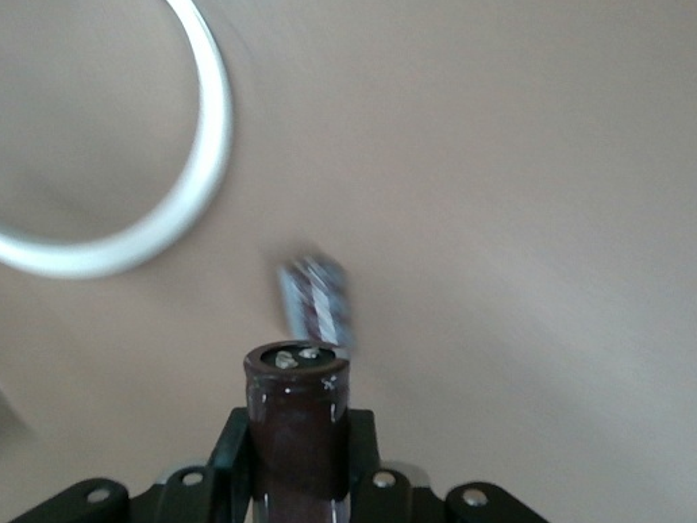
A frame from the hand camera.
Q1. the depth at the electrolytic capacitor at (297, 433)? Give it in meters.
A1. about 0.136 m

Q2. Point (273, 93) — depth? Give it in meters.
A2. about 0.269 m

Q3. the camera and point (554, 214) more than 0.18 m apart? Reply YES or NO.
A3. YES

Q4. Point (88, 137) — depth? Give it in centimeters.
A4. about 26.8 cm

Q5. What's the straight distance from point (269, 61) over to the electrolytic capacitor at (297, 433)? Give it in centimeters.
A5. about 19.8 cm

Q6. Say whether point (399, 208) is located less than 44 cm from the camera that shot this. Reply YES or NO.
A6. YES

